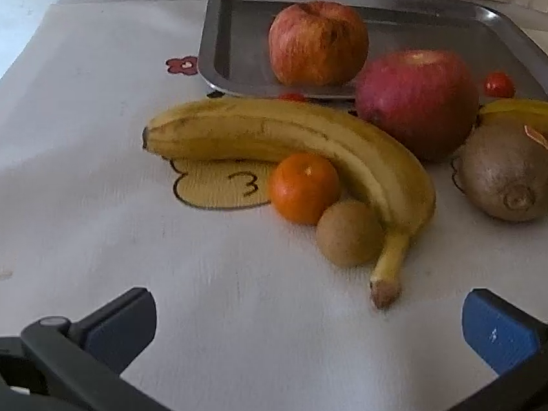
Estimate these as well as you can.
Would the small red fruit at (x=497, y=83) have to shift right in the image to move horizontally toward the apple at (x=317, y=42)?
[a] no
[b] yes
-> a
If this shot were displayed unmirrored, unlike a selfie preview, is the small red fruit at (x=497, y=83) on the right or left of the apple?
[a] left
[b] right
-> b
